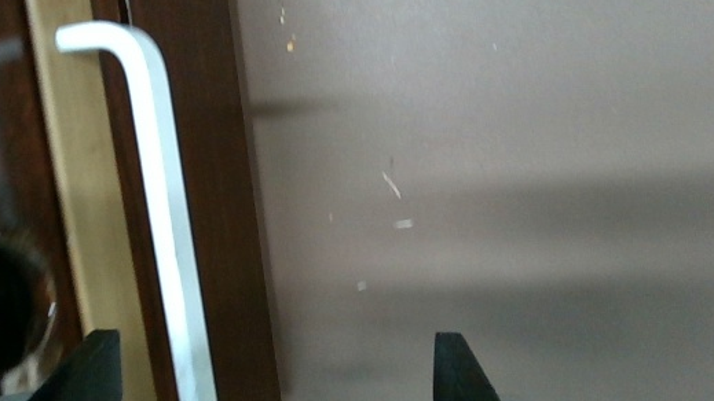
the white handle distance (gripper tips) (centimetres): 10
